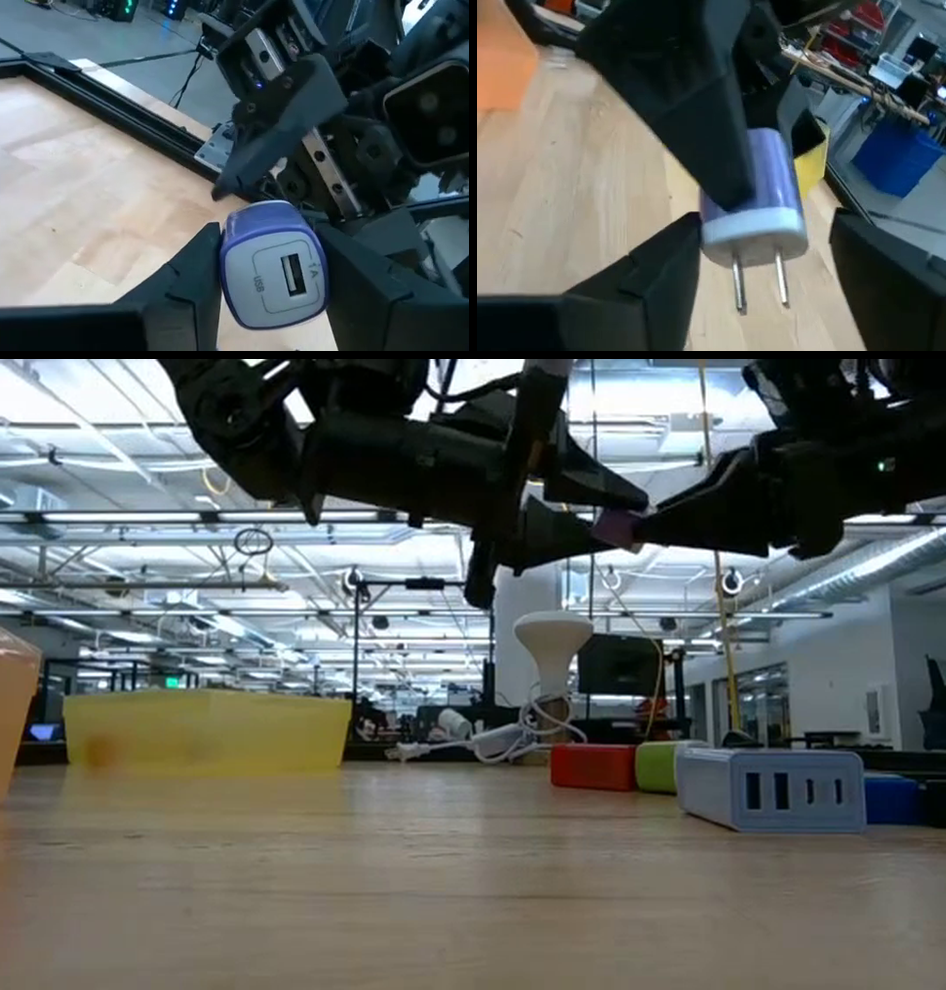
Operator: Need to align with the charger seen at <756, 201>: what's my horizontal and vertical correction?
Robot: 0.1 inches to the left, then 0.5 inches up
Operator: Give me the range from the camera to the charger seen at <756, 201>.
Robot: 3.7 inches
